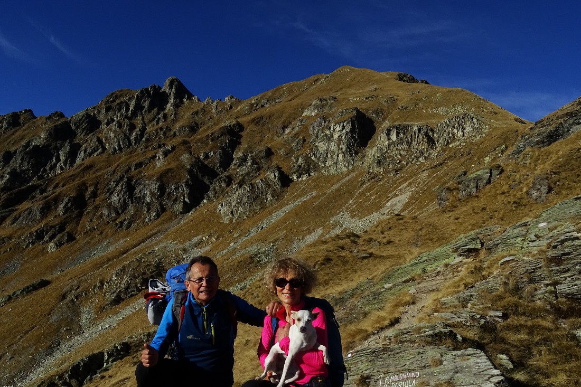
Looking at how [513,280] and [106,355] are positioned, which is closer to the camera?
[513,280]

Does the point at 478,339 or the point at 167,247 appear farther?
the point at 167,247

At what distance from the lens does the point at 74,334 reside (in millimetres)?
54848

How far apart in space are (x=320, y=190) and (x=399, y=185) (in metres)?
20.9

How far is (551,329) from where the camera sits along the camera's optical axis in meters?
9.45

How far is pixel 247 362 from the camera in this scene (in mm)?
16961

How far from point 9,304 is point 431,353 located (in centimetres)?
8829

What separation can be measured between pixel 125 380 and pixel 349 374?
61.7ft

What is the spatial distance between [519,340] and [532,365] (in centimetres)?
113

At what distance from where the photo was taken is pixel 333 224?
58.6m

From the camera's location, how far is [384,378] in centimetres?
806

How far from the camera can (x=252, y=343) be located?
65.0 ft

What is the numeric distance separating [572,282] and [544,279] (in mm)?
822

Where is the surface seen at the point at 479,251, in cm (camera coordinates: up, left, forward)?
(-297, -977, 1798)

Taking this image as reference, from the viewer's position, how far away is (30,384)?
97.5ft

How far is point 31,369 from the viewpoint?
47396 mm

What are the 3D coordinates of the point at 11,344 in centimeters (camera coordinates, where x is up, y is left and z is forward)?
(-2278, 4197, 5330)

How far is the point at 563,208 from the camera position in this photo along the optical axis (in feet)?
59.9

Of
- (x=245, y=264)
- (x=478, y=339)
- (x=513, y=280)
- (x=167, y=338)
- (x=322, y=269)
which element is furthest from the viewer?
(x=245, y=264)

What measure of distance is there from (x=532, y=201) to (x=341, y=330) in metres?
20.9

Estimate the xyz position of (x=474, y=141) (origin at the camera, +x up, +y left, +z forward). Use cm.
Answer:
(932, -3321, 6284)

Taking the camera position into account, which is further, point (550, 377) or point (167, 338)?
point (550, 377)

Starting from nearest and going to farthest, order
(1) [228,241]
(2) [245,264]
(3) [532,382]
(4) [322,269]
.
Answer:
(3) [532,382], (4) [322,269], (2) [245,264], (1) [228,241]
